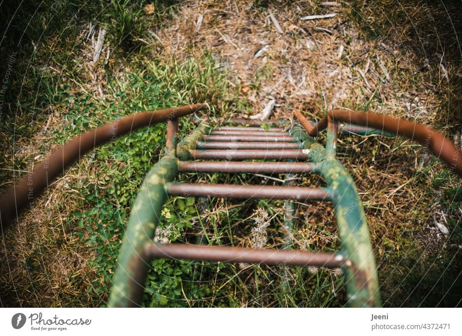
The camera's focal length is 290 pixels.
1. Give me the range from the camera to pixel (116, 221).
around 101.4 cm
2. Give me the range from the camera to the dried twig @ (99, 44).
around 138.4 cm
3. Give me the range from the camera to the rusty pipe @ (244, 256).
around 55.1 cm
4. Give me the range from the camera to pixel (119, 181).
around 108.8 cm
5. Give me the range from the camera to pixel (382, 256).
around 118.3 cm
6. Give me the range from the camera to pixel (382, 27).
around 134.3 cm
